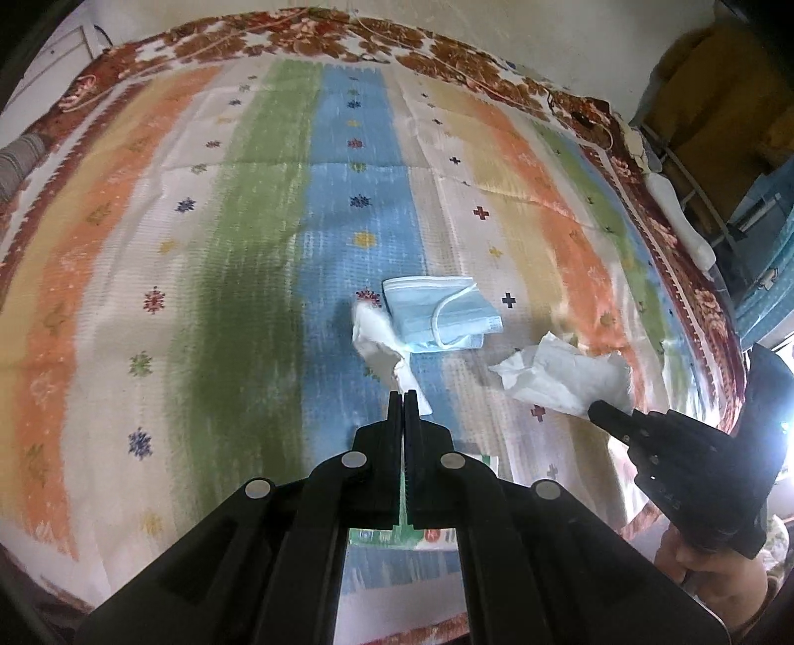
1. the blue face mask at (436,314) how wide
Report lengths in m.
About 0.091 m.
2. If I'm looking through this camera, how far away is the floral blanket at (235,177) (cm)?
About 26.8 cm.
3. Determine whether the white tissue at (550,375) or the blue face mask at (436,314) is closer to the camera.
The white tissue.
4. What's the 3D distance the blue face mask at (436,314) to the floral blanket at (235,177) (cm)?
About 26.0 cm.
